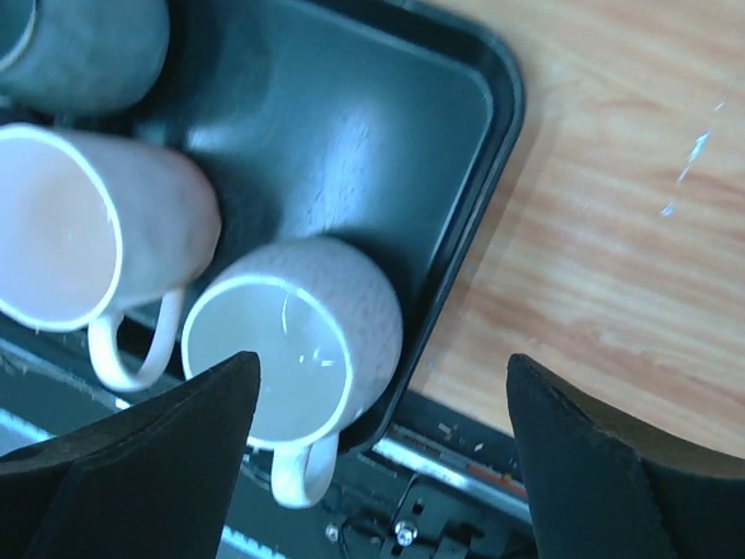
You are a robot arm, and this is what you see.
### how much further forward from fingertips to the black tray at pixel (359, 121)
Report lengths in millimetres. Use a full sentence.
The black tray at pixel (359, 121) lies ahead of the gripper tips, along the gripper axis, by 160mm.

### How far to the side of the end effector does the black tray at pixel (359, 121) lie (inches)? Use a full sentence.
The side offset from the fingertips to the black tray at pixel (359, 121) works out to 0.6in left.

